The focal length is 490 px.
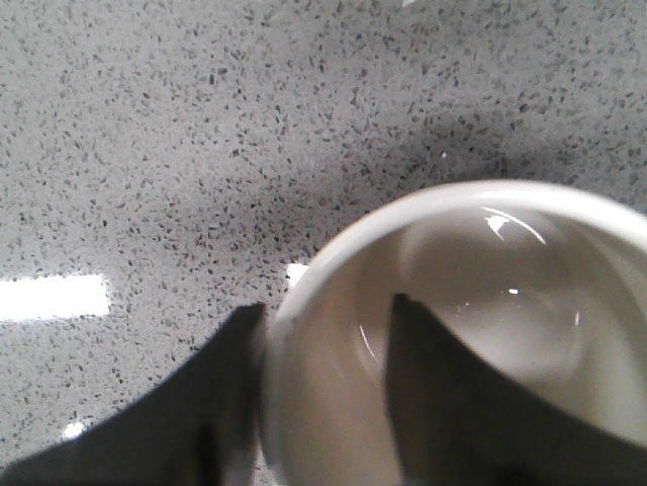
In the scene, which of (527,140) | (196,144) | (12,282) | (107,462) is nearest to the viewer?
(107,462)

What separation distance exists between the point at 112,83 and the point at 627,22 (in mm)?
184

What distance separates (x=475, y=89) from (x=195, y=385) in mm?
137

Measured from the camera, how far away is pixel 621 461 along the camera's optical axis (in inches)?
2.39

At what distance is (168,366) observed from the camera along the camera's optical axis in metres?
0.206

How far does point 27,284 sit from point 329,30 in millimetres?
164

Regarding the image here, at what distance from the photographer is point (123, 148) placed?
0.651 ft

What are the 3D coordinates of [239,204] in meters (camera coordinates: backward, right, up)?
(-0.192, -0.033, 0.006)

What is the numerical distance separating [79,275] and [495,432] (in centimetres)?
18.9

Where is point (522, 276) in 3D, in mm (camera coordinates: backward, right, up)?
(-173, 69, -20)

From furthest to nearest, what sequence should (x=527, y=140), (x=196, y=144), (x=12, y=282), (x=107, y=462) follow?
1. (x=12, y=282)
2. (x=196, y=144)
3. (x=527, y=140)
4. (x=107, y=462)

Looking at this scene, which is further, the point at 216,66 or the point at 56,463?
the point at 216,66

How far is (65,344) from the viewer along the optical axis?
0.214m

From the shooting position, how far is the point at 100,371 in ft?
0.696

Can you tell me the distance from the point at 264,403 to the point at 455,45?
0.131 m

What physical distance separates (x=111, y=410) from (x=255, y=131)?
0.134 meters

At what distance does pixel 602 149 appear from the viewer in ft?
0.544

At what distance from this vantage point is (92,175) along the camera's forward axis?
0.202 m

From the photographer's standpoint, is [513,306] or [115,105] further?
[115,105]

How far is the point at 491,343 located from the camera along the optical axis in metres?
0.178

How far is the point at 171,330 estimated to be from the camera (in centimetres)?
20.3

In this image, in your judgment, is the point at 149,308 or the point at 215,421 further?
the point at 149,308

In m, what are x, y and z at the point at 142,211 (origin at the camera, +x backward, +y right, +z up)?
(-0.200, -0.073, 0.004)
